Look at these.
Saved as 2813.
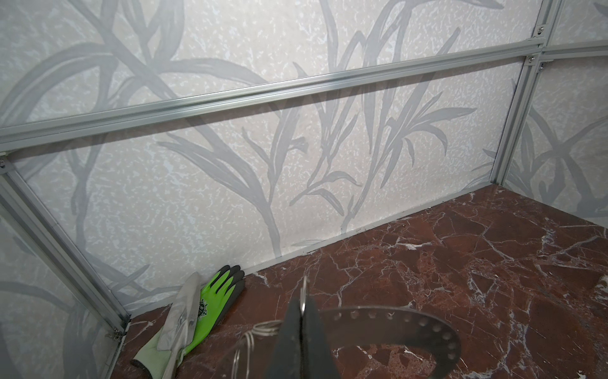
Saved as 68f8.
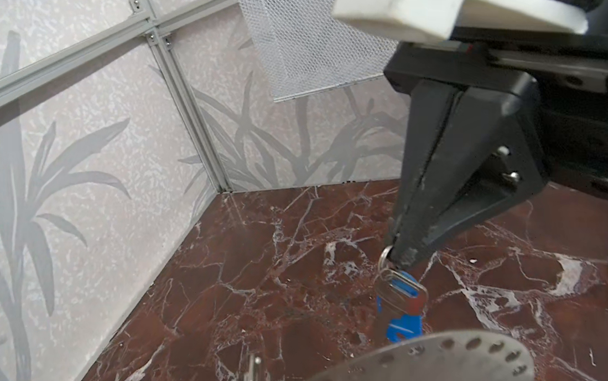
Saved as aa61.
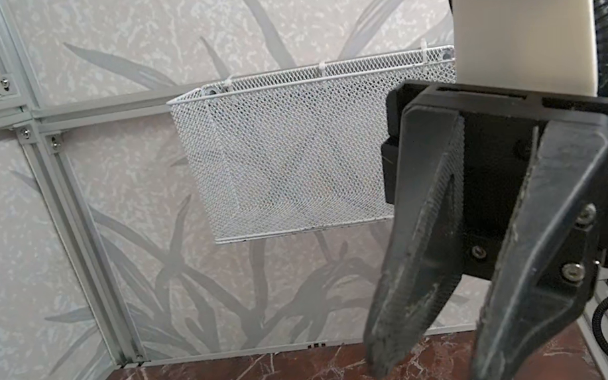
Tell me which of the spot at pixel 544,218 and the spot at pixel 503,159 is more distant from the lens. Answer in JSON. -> {"estimate": "spot at pixel 503,159"}
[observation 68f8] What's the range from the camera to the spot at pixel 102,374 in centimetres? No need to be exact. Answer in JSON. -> {"estimate_cm": 52}
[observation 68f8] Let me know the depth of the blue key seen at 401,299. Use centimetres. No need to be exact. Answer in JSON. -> {"estimate_cm": 19}
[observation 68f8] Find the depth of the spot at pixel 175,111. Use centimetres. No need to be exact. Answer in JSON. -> {"estimate_cm": 82}
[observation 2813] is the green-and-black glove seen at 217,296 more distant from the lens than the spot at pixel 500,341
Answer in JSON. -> {"estimate": true}
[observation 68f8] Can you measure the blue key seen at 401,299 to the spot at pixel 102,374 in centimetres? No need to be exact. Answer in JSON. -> {"estimate_cm": 53}
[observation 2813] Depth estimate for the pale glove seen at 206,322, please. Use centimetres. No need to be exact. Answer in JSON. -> {"estimate_cm": 43}
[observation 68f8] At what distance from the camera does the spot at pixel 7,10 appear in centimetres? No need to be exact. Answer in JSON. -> {"estimate_cm": 50}
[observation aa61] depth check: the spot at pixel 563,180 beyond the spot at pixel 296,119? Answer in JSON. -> {"estimate": false}
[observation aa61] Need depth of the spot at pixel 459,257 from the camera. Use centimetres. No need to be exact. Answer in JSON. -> {"estimate_cm": 16}
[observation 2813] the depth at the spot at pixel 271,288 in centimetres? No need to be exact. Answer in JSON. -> {"estimate_cm": 50}
